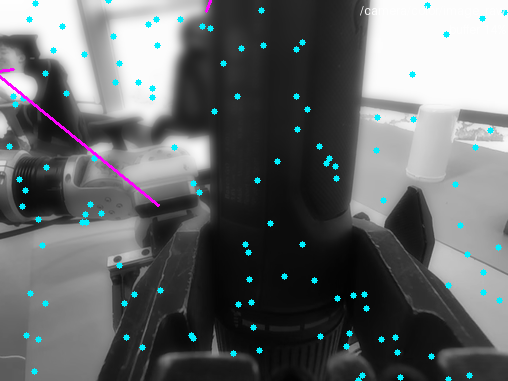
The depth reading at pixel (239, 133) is 7 cm.
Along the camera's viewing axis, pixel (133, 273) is 20 cm out.
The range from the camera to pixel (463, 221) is 37 cm.
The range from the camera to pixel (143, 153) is 28 cm.
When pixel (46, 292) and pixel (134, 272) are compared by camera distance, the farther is pixel (46, 292).
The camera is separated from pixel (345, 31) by 6 cm.
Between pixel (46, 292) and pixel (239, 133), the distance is 31 cm.
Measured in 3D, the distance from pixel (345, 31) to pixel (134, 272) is 20 cm.
